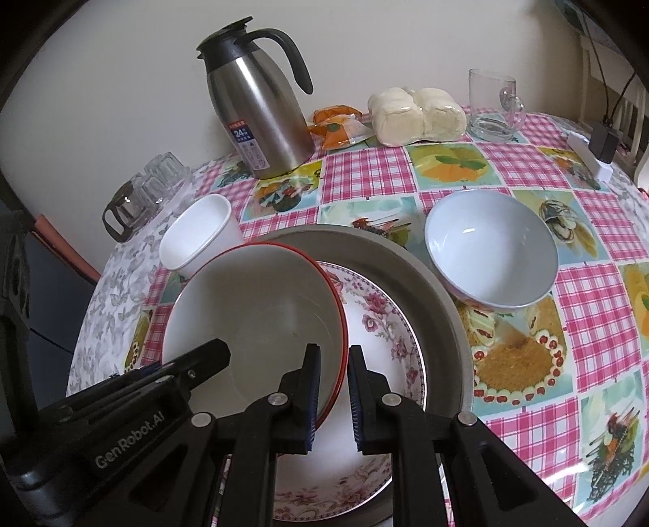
> Is point (x=241, y=294) further back in the scene than point (x=488, y=113)? Answer yes or no.
no
> Assess if point (x=530, y=366) is at a larger distance from the camera than point (x=145, y=228). Answer yes or no.
no
> Give the 3D distance separating point (x=241, y=294) and point (x=490, y=337). Measure in mm. Tell me briefly.
roughly 191mm
> Hey, which is nearer the camera, point (x=491, y=308) or point (x=268, y=133)? Tell me briefly.
Should be point (x=491, y=308).
> Could you check if point (x=490, y=337) is closer to the camera than 67mm? Answer yes or no.
no
